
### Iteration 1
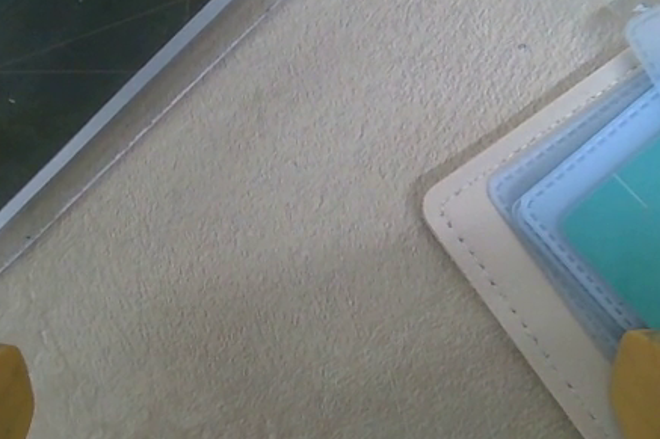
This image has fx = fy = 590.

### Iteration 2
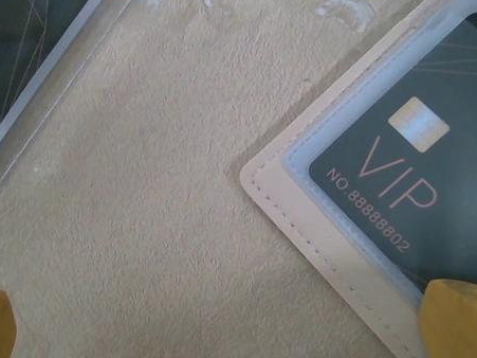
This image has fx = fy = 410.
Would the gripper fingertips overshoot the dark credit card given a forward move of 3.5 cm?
Yes
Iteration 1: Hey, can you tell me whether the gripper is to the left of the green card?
Yes
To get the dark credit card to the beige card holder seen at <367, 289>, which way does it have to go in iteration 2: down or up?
Down
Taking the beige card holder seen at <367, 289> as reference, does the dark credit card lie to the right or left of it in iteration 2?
Right
